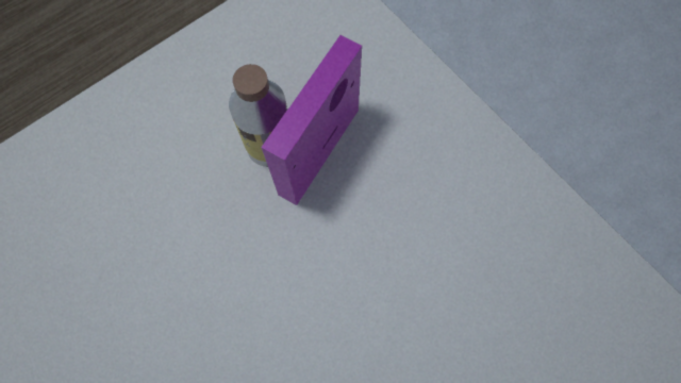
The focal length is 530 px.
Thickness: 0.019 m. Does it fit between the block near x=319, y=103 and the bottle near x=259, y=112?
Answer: No
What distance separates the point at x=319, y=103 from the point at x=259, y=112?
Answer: 0.057 m
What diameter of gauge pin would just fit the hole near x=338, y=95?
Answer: 0.034 m
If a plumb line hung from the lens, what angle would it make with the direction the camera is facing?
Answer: 20°
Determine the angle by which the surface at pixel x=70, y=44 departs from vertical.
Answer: 0°
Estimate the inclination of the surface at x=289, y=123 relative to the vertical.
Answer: 90°
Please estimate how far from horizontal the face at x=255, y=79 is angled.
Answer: 0°
